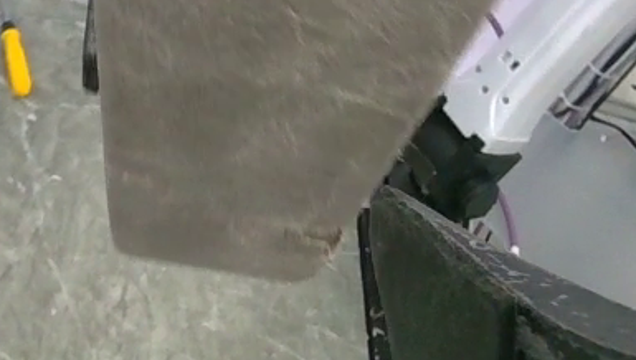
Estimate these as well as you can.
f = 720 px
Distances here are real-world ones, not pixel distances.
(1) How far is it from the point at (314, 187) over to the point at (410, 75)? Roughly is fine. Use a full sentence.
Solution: In the real scene, the point at (314, 187) and the point at (410, 75) are separated by 4 cm, point to point.
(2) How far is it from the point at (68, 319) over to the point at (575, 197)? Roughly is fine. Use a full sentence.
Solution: In the real scene, the point at (68, 319) and the point at (575, 197) are separated by 57 cm, point to point.
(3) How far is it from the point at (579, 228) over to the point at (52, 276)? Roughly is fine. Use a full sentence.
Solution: In the real scene, the point at (579, 228) and the point at (52, 276) are separated by 55 cm, point to point.
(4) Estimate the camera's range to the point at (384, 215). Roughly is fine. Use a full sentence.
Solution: The point at (384, 215) appears at a camera distance of 14 cm.
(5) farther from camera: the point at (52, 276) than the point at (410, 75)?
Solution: yes
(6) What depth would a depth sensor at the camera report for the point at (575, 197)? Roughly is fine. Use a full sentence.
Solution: In this image, the depth of the point at (575, 197) is roughly 84 cm.
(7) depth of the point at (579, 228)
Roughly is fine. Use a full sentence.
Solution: Seen from the camera, the point at (579, 228) lies at a depth of 81 cm.
